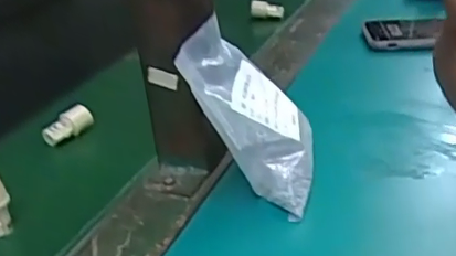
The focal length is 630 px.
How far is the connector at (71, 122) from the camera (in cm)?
52.7
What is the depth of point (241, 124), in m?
0.413
